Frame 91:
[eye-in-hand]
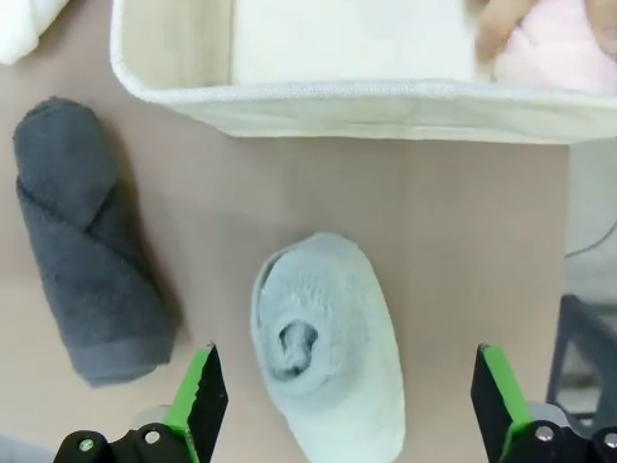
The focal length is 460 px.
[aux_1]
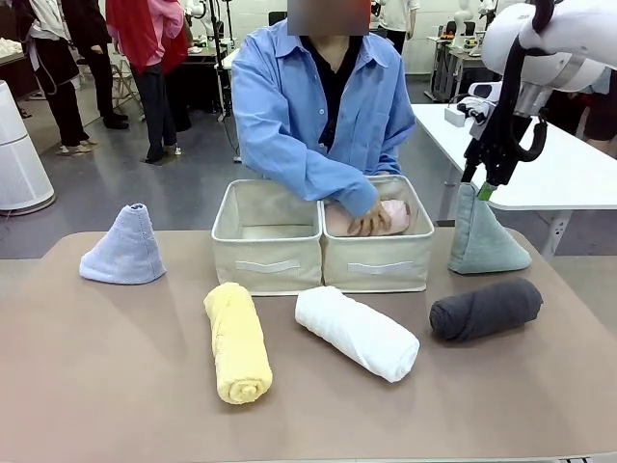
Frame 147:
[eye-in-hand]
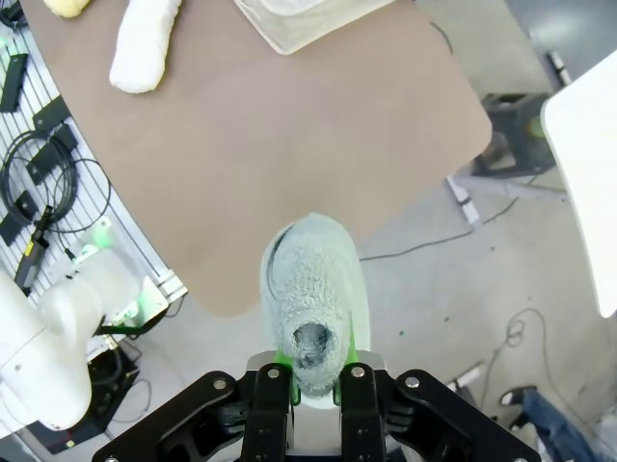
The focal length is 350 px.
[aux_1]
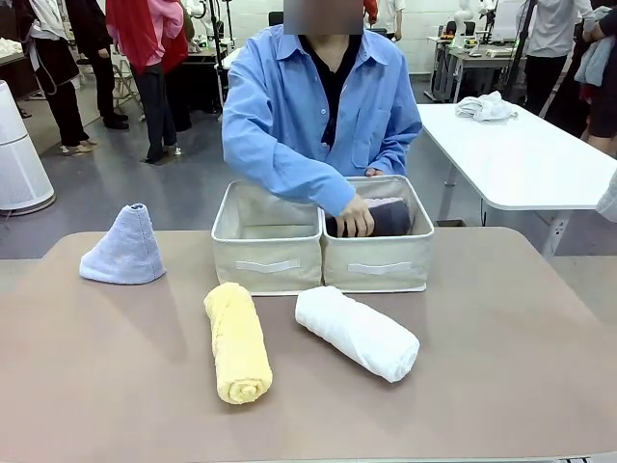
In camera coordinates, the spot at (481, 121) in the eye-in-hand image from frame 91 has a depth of 22 cm.
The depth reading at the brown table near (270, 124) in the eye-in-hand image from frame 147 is 52 cm.
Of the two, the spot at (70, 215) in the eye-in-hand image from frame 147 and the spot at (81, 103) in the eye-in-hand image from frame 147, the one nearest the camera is the spot at (81, 103) in the eye-in-hand image from frame 147.
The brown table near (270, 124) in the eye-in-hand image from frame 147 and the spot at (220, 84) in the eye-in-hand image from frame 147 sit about 10 cm from each other.
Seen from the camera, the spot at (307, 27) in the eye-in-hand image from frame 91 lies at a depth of 30 cm.
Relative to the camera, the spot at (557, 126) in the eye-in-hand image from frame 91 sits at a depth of 21 cm.
